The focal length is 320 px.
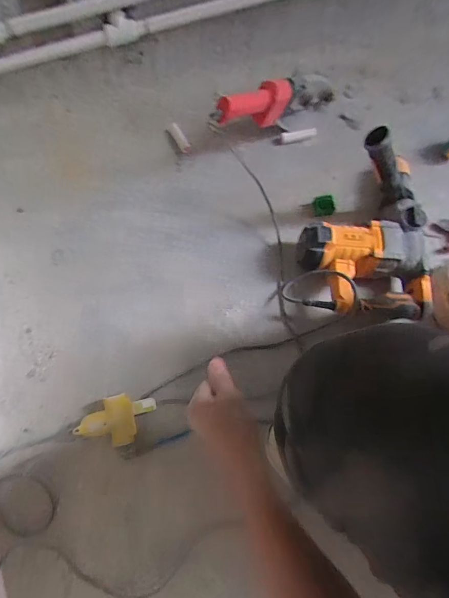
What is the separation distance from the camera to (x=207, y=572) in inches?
18.65

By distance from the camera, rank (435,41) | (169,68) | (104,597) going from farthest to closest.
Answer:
(435,41) > (169,68) > (104,597)

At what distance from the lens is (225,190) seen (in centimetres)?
75.3

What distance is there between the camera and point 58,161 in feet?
2.47

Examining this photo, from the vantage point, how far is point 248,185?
0.76m

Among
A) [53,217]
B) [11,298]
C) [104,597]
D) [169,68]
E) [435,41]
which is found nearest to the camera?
[104,597]

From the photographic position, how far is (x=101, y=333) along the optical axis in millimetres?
620

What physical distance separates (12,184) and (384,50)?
935mm

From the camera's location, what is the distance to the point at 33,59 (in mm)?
657

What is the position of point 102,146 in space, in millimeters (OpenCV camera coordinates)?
(-286, -334, 762)

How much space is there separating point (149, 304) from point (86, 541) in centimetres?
45.0

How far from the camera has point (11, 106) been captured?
27.78 inches

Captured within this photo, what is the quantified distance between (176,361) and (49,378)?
253 millimetres

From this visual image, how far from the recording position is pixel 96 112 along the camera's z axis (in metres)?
0.77

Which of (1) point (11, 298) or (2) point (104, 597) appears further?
(1) point (11, 298)

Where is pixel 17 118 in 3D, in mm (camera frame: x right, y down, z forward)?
(-462, -386, 722)

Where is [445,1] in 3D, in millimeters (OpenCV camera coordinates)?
(476, -641, 906)

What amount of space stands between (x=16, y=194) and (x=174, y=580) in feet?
2.71

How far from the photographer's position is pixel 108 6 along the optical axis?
0.66 meters

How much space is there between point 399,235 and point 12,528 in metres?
0.85

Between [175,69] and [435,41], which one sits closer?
[175,69]

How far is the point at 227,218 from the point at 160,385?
1.304ft
